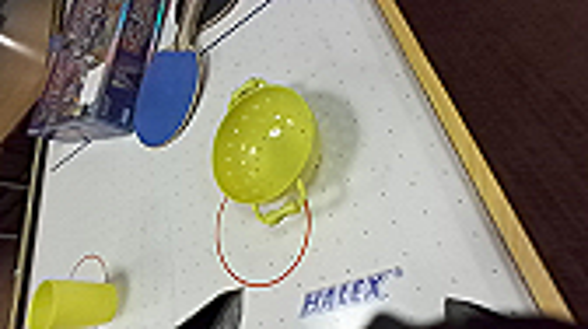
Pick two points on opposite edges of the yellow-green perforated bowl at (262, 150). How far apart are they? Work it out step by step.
Real span ≈ 10.2 cm
Edge pixels: (215, 140), (307, 160)
Span in pixels = √((307 - 215)² + (160 - 140)²) = 94 px
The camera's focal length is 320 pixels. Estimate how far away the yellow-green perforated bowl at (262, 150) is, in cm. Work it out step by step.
Depth = focal length · real span / span in pixels = 320 · 10.2 / 94 = 34.7 cm
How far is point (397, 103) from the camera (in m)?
0.282
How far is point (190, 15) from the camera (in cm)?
47.8
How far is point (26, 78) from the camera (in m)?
1.034
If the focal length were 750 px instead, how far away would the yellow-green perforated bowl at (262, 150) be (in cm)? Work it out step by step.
Depth = focal length · real span / span in pixels = 750 · 10.2 / 94 = 81.4 cm
